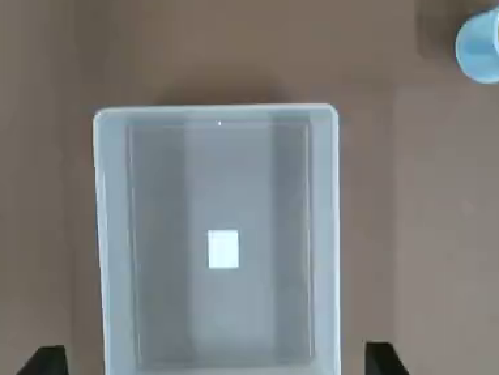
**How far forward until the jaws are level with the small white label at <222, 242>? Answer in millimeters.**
~437 mm

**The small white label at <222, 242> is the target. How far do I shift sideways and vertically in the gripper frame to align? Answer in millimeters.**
24 mm to the left / 83 mm down

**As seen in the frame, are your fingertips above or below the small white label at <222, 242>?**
below

